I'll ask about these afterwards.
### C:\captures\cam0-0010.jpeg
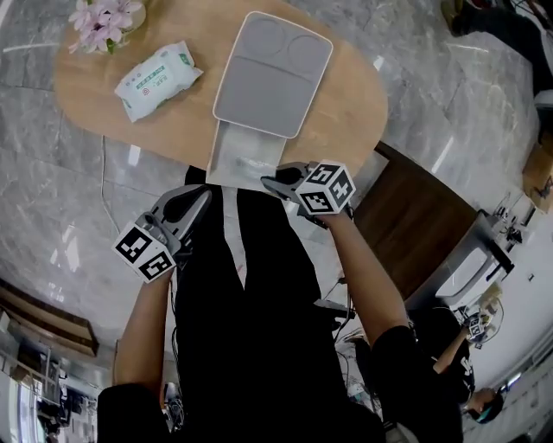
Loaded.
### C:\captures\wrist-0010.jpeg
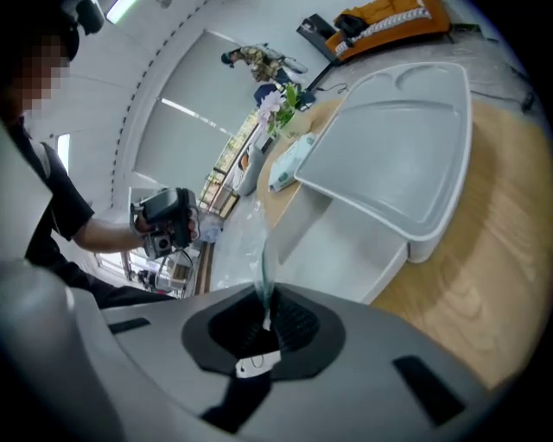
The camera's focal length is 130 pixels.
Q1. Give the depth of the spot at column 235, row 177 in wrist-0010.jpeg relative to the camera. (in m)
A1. approx. 2.55 m

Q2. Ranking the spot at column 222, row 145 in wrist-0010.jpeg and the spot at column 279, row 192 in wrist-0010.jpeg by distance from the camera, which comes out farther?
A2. the spot at column 222, row 145 in wrist-0010.jpeg

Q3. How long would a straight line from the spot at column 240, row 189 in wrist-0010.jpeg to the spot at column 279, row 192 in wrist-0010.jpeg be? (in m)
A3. approx. 1.93 m

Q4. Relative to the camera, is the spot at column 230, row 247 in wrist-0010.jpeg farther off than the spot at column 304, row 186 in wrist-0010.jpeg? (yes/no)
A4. yes

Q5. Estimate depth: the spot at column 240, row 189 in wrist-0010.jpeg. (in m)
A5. approx. 2.23 m

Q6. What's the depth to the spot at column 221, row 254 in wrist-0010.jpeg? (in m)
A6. approx. 2.29 m

